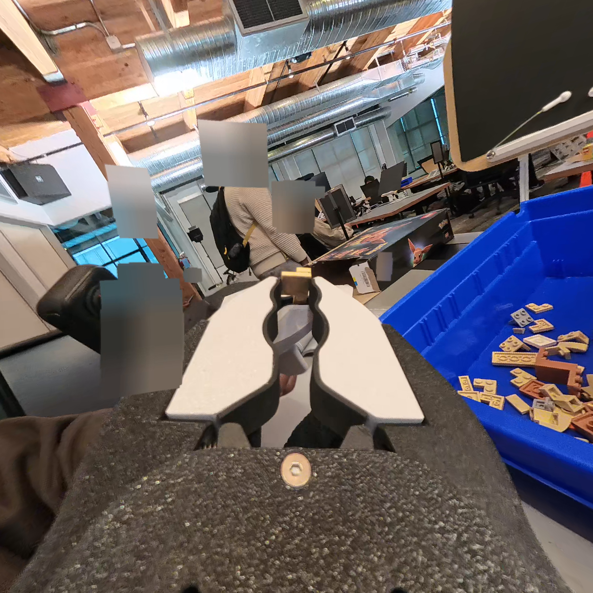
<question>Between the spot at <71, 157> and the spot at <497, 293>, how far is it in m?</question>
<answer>5.14 m.</answer>
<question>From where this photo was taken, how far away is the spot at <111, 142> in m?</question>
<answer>3.41 m.</answer>
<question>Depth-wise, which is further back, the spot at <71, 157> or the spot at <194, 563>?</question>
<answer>The spot at <71, 157>.</answer>
